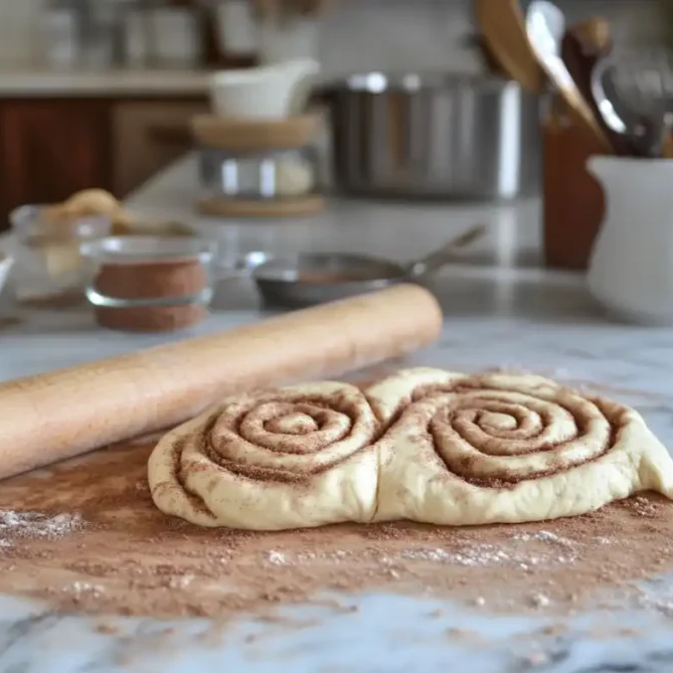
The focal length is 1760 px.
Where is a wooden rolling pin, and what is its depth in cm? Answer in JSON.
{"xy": [140, 392], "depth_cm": 107.9}
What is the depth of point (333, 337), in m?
1.186
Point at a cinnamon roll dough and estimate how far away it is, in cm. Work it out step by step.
Position in the image: (409, 455)
Endpoints: (150, 463), (661, 446)
Size in pixels = sqrt((661 - 150)^2 + (463 - 446)^2) = 511 px
Actual size: about 29.3 cm
Depth = focal length * actual size / size in pixels = 1760 * 29.3 / 511 = 100.9 cm
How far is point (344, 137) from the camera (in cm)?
198.7
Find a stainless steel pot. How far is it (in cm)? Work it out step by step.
Position in the image: (434, 136)
Endpoints: (333, 130), (539, 142)
Size in pixels = sqrt((539 - 333)^2 + (142 - 130)^2) = 206 px
Actual size: about 22.6 cm
Depth = focal length * actual size / size in pixels = 1760 * 22.6 / 206 = 193.1 cm
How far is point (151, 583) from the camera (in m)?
0.922
